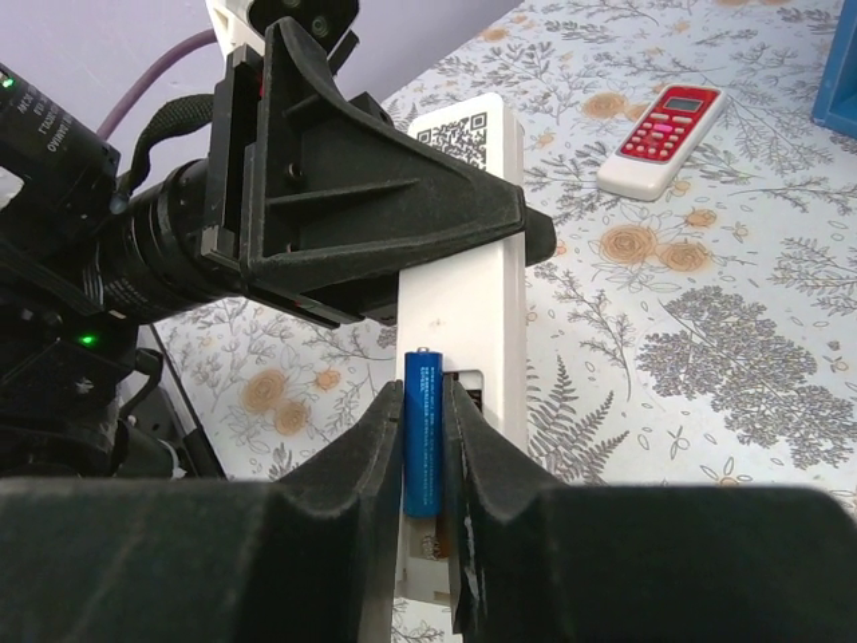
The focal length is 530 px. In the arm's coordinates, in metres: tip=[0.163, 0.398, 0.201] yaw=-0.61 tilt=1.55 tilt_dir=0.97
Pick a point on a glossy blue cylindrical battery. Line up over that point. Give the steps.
Glossy blue cylindrical battery: pixel (423, 365)
Where the gripper would land: (424, 395)
Gap right in the image ≈ 0.005 m
Gap up in the image ≈ 0.000 m
Image right, in the arm's axes = (cos(yaw), sin(yaw)) = (cos(-0.61), sin(-0.61)) = (0.820, -0.573)
Image up, in the arm's axes = (-sin(yaw), cos(yaw)) = (0.573, 0.820)
Move = gap right × image right + gap up × image up = 0.005 × (0.820, -0.573) + 0.000 × (0.573, 0.820) = (0.004, -0.003) m
Goal = tip + move = (0.163, 0.398) + (0.004, -0.003) = (0.167, 0.395) m
Distance to move = √(0.004² + (-0.003)²) = 0.005 m
Lined up before the move (within 0.02 m)? 0.005 < 0.02, so yes
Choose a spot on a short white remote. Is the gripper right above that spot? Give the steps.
Short white remote: pixel (640, 168)
Where the gripper would land: (424, 395)
Gap right in the image ≈ 0.122 m
Gap up in the image ≈ 0.277 m
Image right, in the arm's axes = (cos(yaw), sin(yaw)) = (cos(-0.61), sin(-0.61)) = (0.820, -0.573)
Image up, in the arm's axes = (-sin(yaw), cos(yaw)) = (0.573, 0.820)
Move = gap right × image right + gap up × image up = 0.122 × (0.820, -0.573) + 0.277 × (0.573, 0.820) = (0.259, 0.157) m
Goal = tip + move = (0.163, 0.398) + (0.259, 0.157) = (0.422, 0.555) m
Distance to move = √(0.259² + 0.157²) = 0.303 m
Lined up (within 0.02 m)? 0.303 ≥ 0.02, so no
